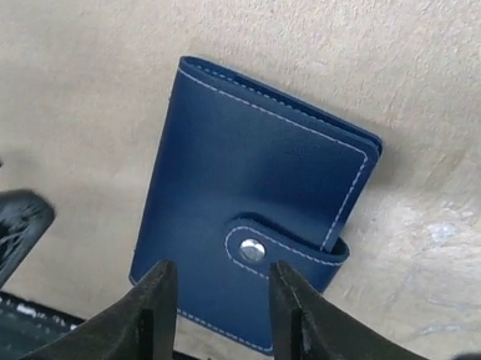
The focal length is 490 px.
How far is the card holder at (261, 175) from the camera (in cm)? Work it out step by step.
Physical size ≈ 8.0 cm
Opposite edges: (152, 173), (348, 251)
Size in pixels = √((348 - 152)² + (251 - 173)²) = 211 px
Distance = focal length × physical size / size in pixels = 490 × 8.0 / 211 = 18.6 cm
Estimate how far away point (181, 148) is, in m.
0.179
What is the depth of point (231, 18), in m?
0.169
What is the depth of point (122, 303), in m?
0.108
